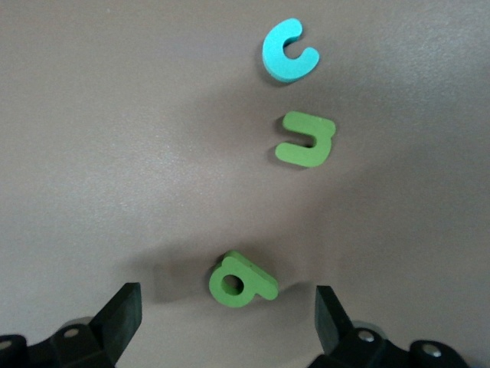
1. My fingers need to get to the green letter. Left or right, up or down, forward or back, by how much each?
0.7cm to the right, 1.4cm up, 0.8cm back
